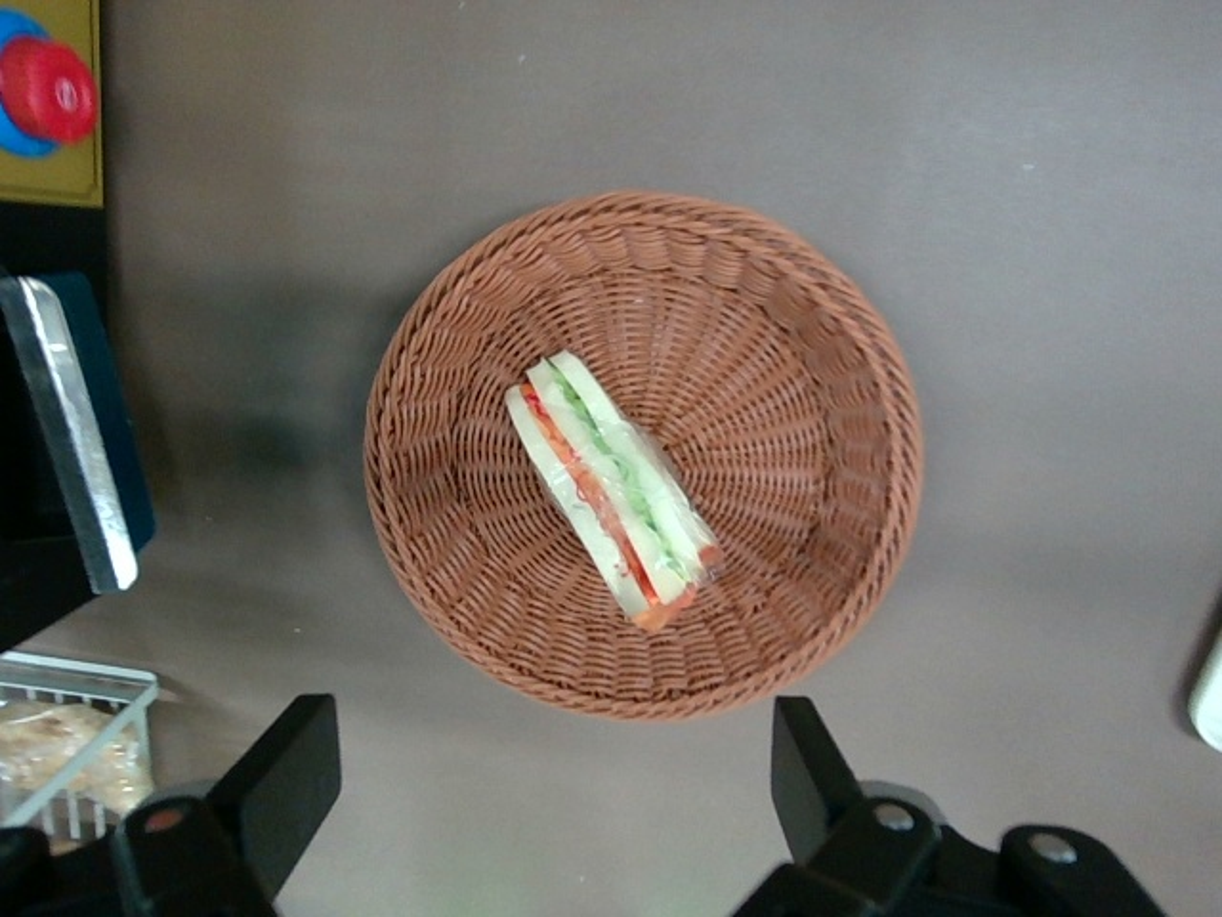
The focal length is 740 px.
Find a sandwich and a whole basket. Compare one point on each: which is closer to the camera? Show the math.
Sandwich: pixel (613, 488), depth ≈ 35.4 cm
Whole basket: pixel (839, 404), depth ≈ 40.2 cm
Compare the depths: 35.4 < 40.2
Closer: sandwich
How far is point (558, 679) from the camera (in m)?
0.440
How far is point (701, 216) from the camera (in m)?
0.346
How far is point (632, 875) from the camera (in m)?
0.550
